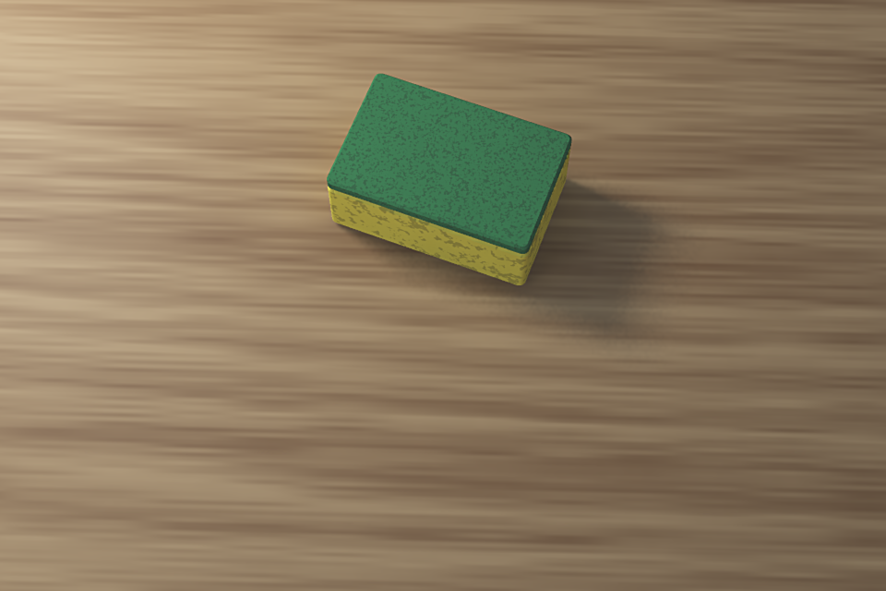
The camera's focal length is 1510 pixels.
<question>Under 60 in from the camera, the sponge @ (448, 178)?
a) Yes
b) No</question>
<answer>a)</answer>
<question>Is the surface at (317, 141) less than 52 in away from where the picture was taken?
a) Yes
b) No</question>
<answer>a)</answer>
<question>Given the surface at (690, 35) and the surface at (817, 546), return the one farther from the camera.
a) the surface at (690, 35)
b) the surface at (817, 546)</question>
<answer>a)</answer>
